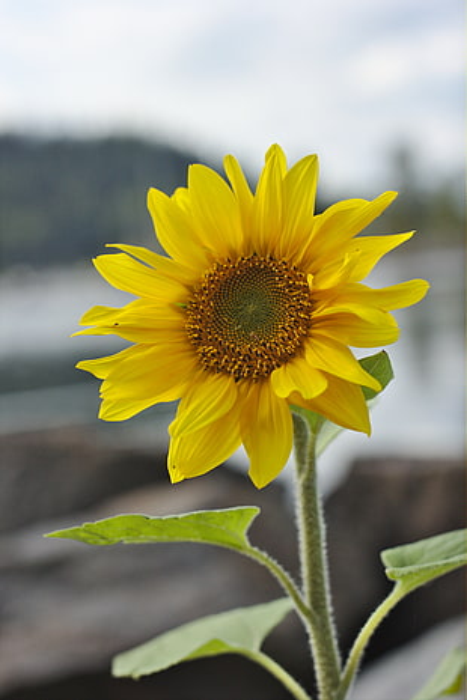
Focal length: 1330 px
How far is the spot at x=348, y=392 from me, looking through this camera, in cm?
~47.8 centimeters
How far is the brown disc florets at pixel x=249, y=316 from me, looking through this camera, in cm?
~51.5 centimeters
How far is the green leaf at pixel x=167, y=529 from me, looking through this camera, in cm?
~52.3 centimeters
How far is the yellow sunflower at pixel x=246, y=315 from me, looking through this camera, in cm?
~51.6 centimeters
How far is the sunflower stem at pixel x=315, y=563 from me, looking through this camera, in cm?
~53.7 centimeters
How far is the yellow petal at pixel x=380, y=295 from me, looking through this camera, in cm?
~47.8 centimeters
